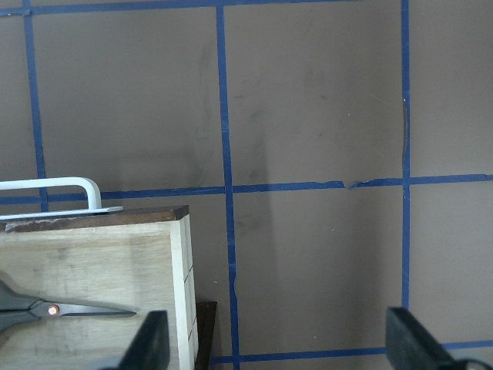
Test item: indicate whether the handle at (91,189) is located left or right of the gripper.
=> left
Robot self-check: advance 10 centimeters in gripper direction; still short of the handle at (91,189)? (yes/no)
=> yes
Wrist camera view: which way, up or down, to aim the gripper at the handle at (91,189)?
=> up
